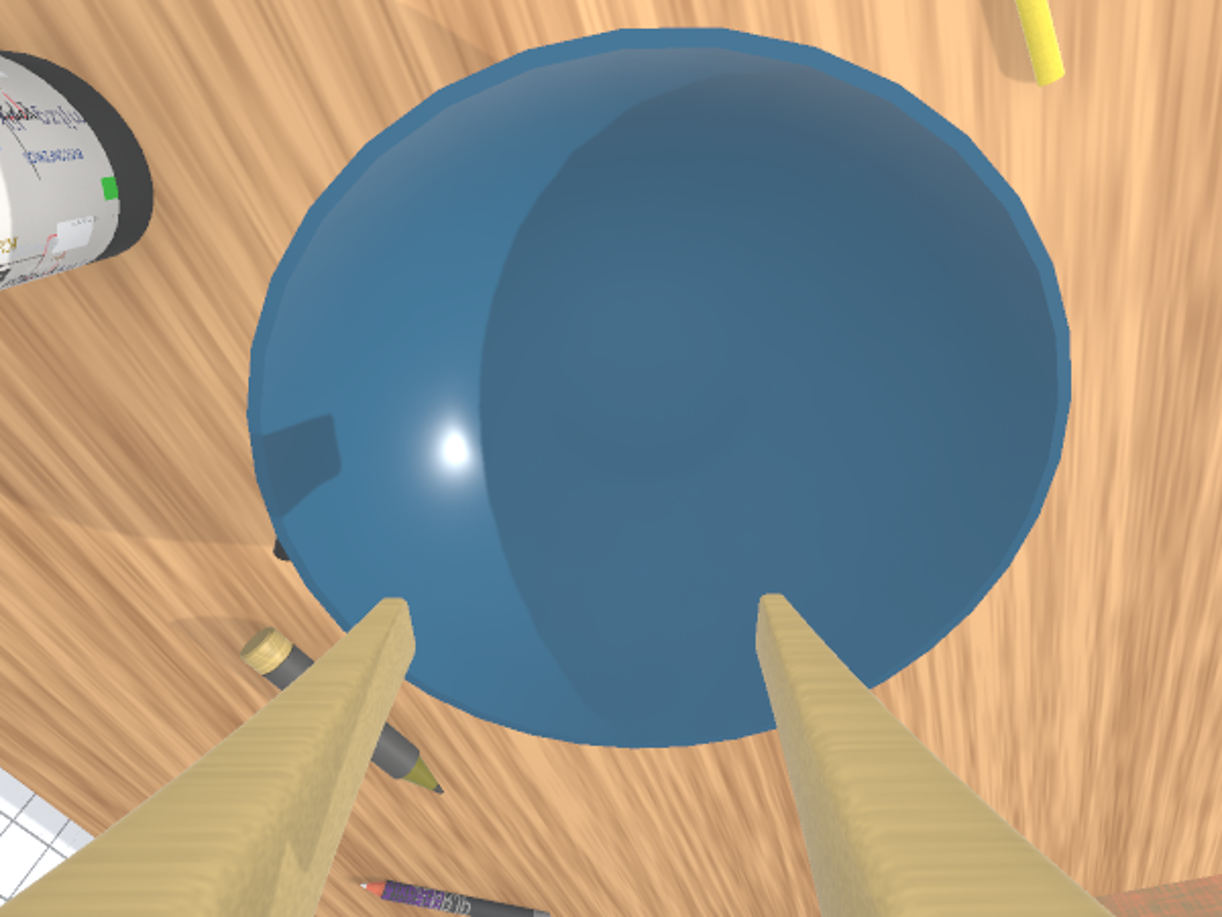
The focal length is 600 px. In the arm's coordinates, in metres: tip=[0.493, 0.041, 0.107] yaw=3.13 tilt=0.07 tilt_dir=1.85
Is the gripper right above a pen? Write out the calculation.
Pen: pixel (455, 903)
Spot straight below the gripper: (593, 432)
Error right in the image ~ -0.097 m
Error up in the image ~ -0.326 m
Image right, in the arm's axes = (cos(yaw), sin(yaw)) = (cos(3.13), sin(3.13)) = (-1.000, 0.012)
Image up, in the arm's axes = (-sin(yaw), cos(yaw)) = (-0.012, -1.000)
Move = error right * image right + error up * image up = -0.097 * (-1.000, 0.012) + (-0.326) * (-0.012, -1.000) = (0.101, 0.325) m
Target = tip + move = (0.493, 0.041) + (0.101, 0.325) = (0.594, 0.366) m
Length of the move = sqrt(0.101**2 + 0.325**2) = 0.340 m
Lined up (within 0.02 m)? 0.340 >= 0.02, so no
